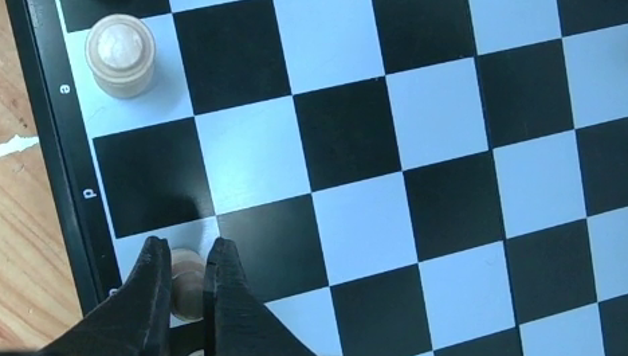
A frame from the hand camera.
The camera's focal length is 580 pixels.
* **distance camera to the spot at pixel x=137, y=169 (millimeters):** 170
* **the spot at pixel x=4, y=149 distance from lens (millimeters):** 172
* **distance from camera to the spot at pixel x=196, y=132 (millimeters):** 175
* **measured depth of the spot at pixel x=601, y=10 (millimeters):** 215
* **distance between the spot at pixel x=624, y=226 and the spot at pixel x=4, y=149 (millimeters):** 216
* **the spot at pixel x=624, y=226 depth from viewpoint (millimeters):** 225
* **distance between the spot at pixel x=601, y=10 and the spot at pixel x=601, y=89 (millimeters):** 27
